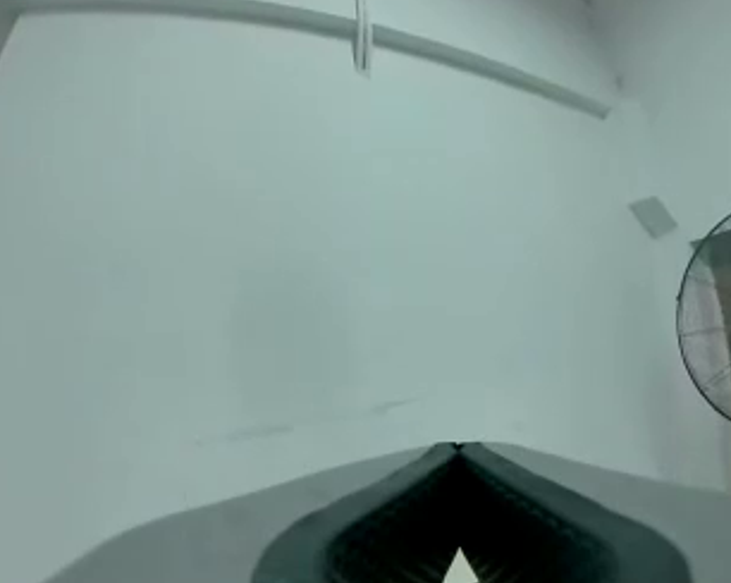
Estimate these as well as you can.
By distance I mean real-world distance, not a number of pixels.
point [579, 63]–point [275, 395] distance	1.842 metres
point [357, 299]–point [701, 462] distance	1.645 metres
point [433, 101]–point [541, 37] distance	0.785 metres
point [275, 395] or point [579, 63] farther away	Point [579, 63]
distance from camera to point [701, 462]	1.074 metres
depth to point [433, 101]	1.050 metres
